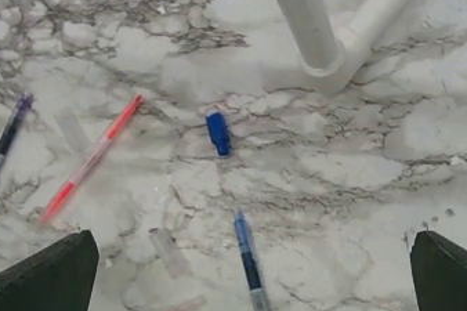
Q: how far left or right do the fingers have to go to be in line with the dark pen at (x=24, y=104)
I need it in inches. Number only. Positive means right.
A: -9
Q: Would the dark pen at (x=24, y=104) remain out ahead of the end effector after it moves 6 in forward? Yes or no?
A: yes
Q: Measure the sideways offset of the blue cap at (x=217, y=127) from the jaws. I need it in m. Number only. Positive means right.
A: -0.04
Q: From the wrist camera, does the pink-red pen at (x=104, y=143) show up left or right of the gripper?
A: left
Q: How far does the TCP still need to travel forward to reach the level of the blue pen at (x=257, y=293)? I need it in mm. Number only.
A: 105
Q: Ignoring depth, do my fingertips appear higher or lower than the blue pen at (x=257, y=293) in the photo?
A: higher
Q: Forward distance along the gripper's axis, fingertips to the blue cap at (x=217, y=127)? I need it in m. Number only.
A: 0.22
